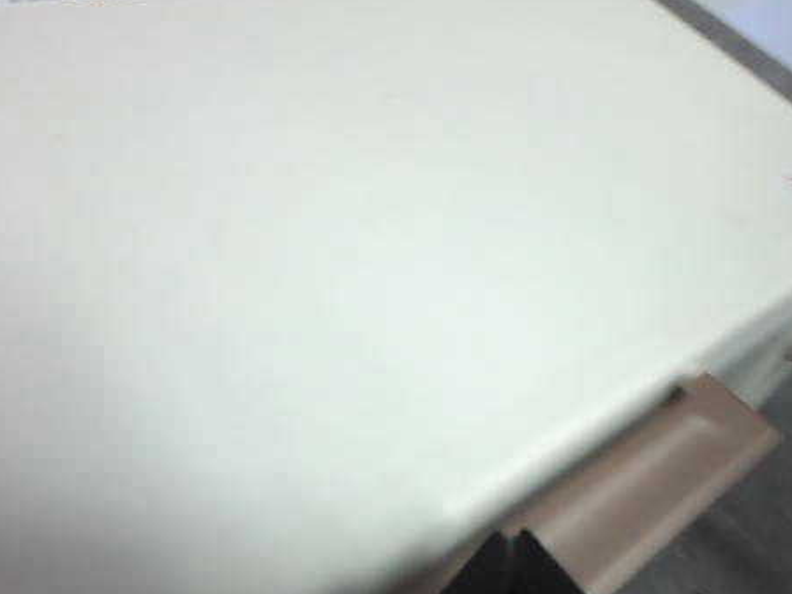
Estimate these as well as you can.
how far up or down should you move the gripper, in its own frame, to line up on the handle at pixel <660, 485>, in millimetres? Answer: 20 mm down.
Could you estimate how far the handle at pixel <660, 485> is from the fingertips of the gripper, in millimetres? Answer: About 69 mm.
